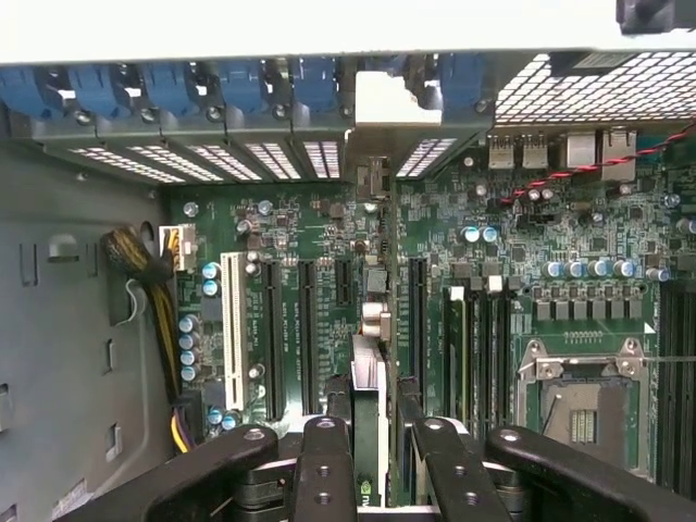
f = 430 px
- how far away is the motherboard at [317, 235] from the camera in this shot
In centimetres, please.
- 23.9 cm
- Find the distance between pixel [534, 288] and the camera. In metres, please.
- 0.240 m
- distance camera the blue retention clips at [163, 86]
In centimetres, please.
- 11.6 cm
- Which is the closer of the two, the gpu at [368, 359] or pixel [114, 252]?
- the gpu at [368, 359]
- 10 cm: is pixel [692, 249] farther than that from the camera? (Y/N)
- Y
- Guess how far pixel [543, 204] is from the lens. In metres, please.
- 0.237 m
